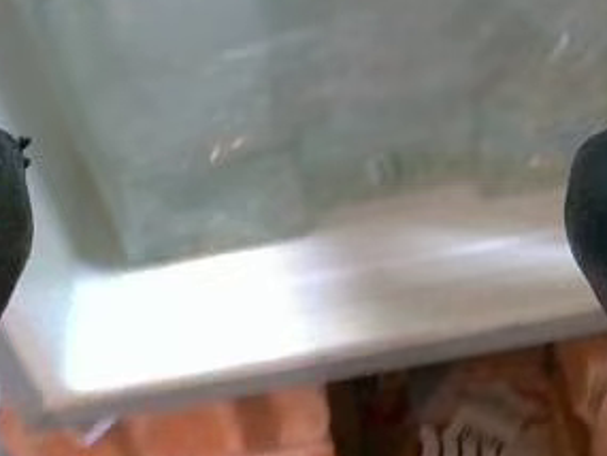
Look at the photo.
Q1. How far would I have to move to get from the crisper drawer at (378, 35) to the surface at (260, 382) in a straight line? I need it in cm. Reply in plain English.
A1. From the crisper drawer at (378, 35) to the surface at (260, 382) it is 20.1 cm.

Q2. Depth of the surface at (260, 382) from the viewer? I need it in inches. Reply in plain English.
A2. Relative to the camera, the surface at (260, 382) sits at a depth of 19.6 in.

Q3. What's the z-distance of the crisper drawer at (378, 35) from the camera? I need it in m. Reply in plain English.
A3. Looking through the camera, the crisper drawer at (378, 35) is about 0.452 m away.

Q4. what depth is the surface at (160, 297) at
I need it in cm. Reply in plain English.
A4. The surface at (160, 297) appears at a camera distance of 52.2 cm.

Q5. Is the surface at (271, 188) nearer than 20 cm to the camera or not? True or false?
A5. False.

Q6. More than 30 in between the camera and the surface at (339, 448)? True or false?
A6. False.

